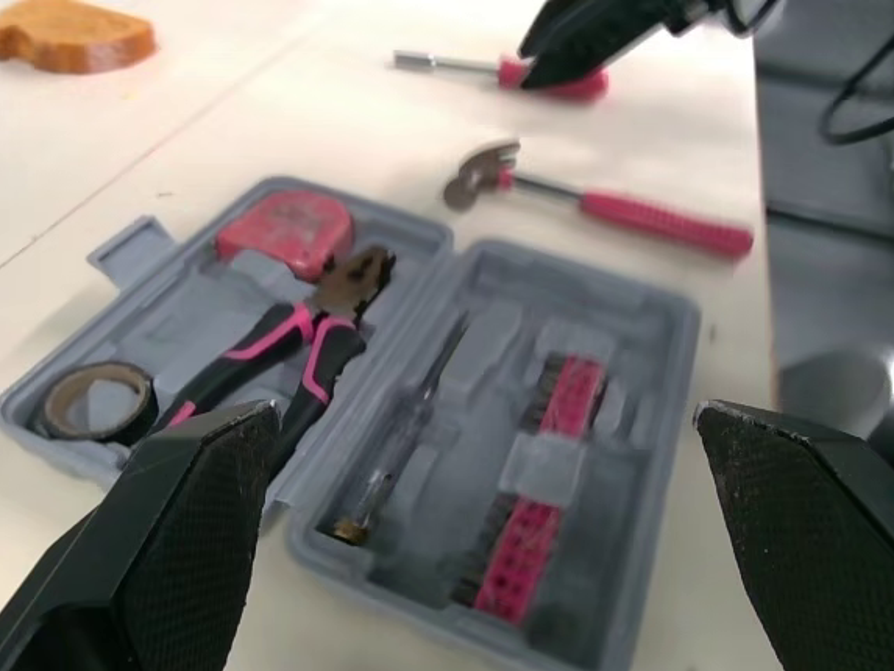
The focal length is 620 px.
### In the OpenGL convention, where the camera looks down the negative z axis, which object has a z value nearer to zero, the pink-handled screwdriver @ (507, 71) or the tape roll @ (67, 390)?
the tape roll

### To slide the tape roll @ (67, 390) until it touches the thin screwdriver @ (411, 414), which way, right or left, must the tape roll @ (67, 390) be pushed as seen in the image?
right

### Would the NumPy slice img[:, img.shape[1] // 2:] include the tape roll @ (67, 390)?
no

### Once the picture is rotated 180 degrees, which would have the larger top-origin y pixel value, the tape roll @ (67, 390) or the pink-handled screwdriver @ (507, 71)?
the pink-handled screwdriver

